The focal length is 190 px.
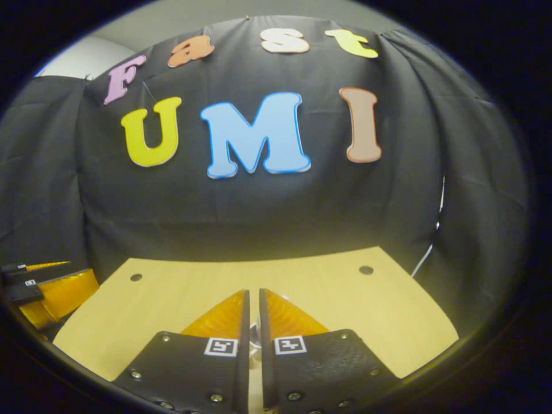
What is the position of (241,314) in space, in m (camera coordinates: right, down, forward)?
(-0.020, 0.078, 0.097)

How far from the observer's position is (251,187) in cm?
58.5

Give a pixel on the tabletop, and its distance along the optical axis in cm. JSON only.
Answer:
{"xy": [345, 310], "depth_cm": 38.2}

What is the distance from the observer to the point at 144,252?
0.684 metres

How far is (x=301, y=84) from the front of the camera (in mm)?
469

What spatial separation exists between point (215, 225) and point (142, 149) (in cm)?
44.6

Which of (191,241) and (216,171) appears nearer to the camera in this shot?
(216,171)

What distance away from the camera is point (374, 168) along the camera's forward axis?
57.4 centimetres

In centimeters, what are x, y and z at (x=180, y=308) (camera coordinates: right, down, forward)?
(-25.0, 31.4, 37.9)

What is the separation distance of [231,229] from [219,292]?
0.259m

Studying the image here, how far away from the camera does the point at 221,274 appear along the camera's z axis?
552 millimetres

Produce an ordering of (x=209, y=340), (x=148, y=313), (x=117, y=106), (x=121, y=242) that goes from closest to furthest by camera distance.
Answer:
(x=209, y=340) < (x=148, y=313) < (x=117, y=106) < (x=121, y=242)

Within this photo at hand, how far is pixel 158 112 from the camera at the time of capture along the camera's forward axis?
488mm

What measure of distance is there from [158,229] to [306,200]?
1.952 feet

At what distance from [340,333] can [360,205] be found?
2.038 ft

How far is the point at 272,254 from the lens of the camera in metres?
0.674

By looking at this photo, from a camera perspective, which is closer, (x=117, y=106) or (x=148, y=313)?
(x=148, y=313)

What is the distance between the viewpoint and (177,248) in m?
0.670
